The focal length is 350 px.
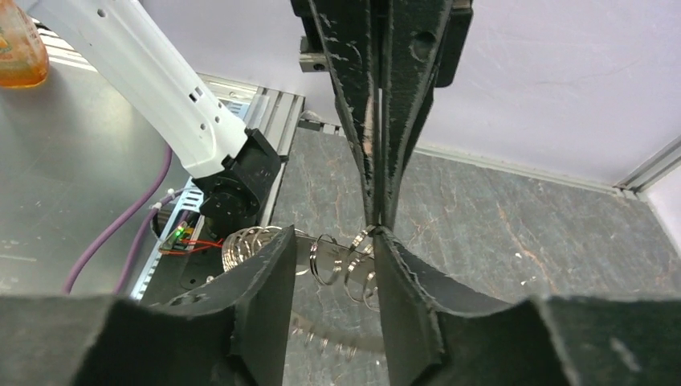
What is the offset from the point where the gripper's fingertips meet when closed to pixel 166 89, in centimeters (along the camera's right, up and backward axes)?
(-14.6, 10.7, -14.7)

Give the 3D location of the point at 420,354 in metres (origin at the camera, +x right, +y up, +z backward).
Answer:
(0.016, -0.030, -0.066)

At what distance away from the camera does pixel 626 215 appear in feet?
2.105

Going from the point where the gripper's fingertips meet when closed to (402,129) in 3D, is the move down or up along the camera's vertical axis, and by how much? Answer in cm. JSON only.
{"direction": "up", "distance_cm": 4.1}

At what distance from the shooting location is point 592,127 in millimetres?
650

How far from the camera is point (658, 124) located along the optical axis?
2.063 ft

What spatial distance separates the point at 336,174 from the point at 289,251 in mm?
445

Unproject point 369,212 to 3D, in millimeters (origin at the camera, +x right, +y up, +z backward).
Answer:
(13, -8, -148)

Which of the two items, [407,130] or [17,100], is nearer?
[407,130]

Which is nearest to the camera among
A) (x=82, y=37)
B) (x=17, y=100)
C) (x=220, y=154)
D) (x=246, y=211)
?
(x=82, y=37)

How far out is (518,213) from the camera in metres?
0.590

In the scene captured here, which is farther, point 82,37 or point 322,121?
point 322,121

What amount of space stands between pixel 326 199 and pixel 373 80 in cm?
41.1

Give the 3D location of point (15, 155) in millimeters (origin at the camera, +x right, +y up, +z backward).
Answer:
(-439, 52, -468)

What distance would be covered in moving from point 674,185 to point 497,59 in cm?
44.8

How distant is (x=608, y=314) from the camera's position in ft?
0.107

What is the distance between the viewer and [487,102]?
2.085 ft

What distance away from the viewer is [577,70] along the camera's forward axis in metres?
0.570

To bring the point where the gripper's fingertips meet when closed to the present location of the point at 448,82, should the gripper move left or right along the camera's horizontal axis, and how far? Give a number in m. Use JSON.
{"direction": "right", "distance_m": 0.057}

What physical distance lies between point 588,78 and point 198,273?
675 millimetres

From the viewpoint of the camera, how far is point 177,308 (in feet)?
0.216

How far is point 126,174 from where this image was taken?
48.4cm

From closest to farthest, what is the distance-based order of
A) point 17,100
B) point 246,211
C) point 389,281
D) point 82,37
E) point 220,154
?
point 389,281 < point 82,37 < point 220,154 < point 246,211 < point 17,100

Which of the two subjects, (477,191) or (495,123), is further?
(495,123)

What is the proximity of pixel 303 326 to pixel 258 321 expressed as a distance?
0.355 metres

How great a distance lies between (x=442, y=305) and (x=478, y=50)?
0.595m

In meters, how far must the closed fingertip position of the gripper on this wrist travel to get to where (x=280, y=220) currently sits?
0.353
